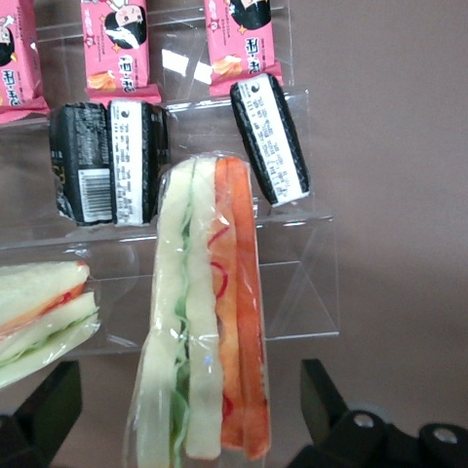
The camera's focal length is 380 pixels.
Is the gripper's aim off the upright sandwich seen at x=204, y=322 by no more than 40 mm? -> Yes
